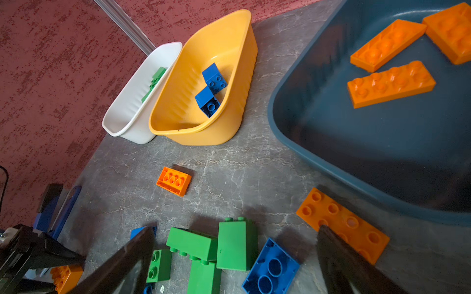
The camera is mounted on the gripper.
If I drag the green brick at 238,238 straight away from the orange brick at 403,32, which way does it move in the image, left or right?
Left

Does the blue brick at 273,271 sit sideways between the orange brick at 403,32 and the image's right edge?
No

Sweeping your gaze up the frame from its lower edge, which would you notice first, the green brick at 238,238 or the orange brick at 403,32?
The green brick

